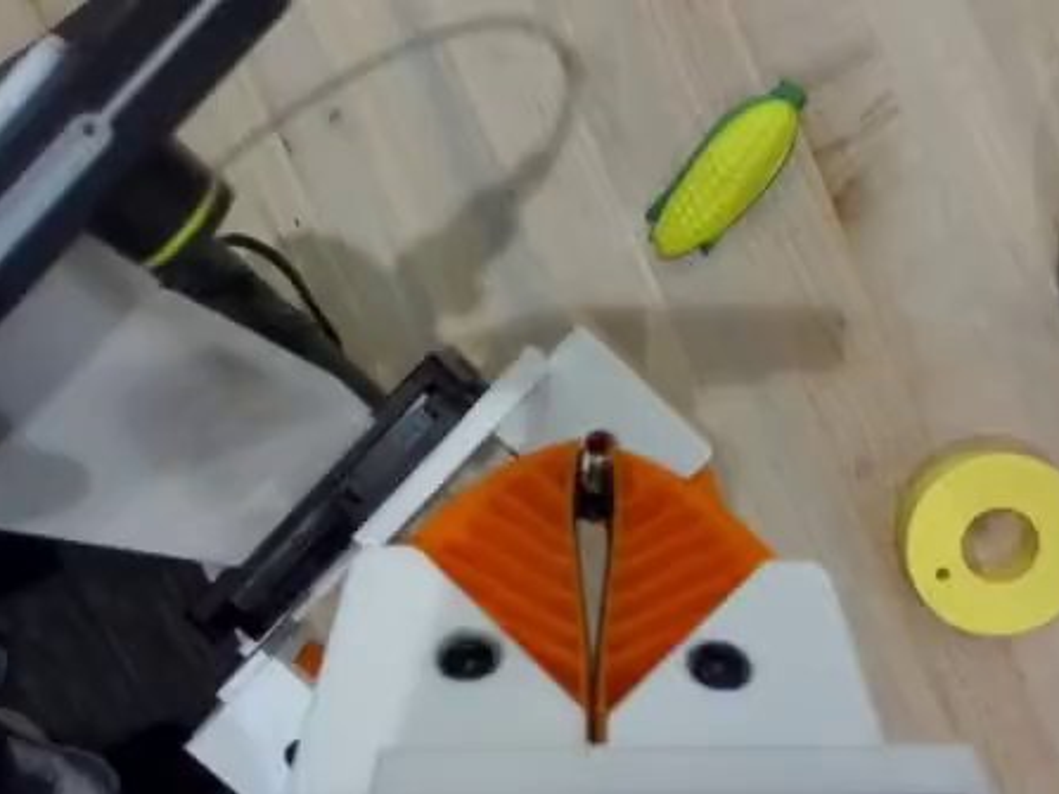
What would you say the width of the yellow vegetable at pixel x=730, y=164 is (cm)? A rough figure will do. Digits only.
4

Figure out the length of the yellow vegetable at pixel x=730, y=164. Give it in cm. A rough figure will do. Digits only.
9

